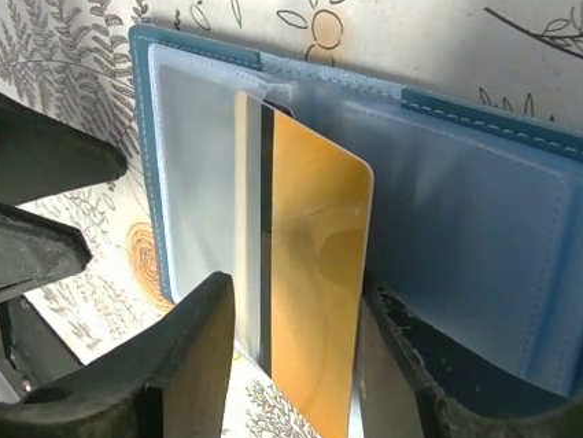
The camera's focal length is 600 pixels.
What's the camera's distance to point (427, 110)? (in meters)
0.125 meters
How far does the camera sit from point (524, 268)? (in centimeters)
11.3 centimeters
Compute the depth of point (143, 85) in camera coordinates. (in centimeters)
19.0 centimeters
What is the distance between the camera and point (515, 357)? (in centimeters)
11.8 centimeters
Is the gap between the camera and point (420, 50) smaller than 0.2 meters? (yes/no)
yes
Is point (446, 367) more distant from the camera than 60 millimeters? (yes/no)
yes
